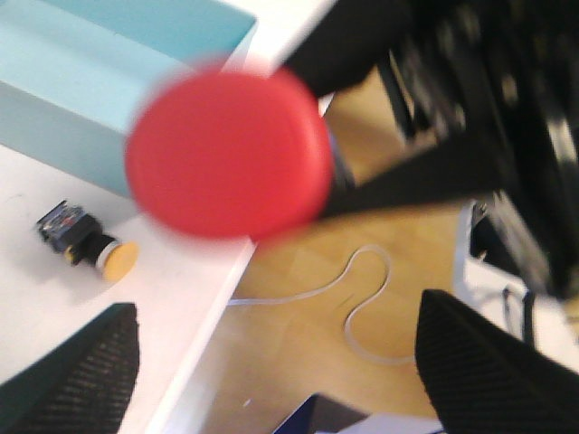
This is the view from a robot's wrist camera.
**Question:** Point (454, 202) further away than point (397, 391)?
[A] Yes
[B] No
**Answer:** B

**Question:** Could you estimate how far point (79, 240) is from the camera?
[A] 125.9 inches
[B] 14.1 inches
[C] 60.6 inches
[D] 29.2 inches
**Answer:** B

**Question:** Estimate the distance from the camera to point (25, 324).
[A] 3.6 inches
[B] 13.3 inches
[C] 1.9 inches
[D] 7.0 inches
**Answer:** B

